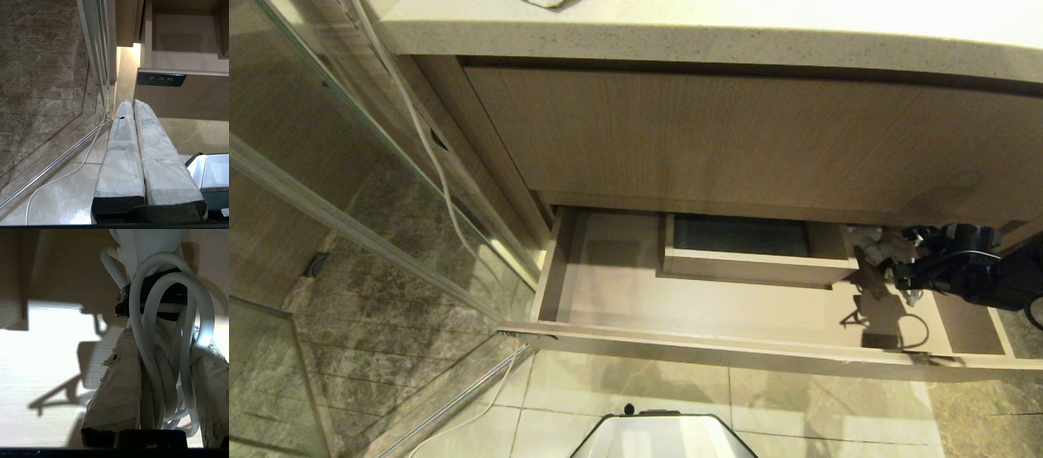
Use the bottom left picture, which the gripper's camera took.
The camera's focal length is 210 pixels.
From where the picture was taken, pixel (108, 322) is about 22.8 cm away.
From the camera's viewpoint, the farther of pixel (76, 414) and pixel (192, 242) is pixel (76, 414).
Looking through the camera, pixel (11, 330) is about 22.3 cm away.
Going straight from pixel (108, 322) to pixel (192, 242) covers 12.4 cm.
